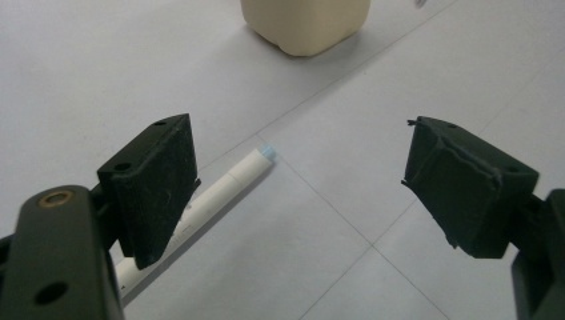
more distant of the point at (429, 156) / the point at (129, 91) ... The point at (129, 91).
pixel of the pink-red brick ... Not in the image.
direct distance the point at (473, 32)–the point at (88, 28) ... 13 inches.
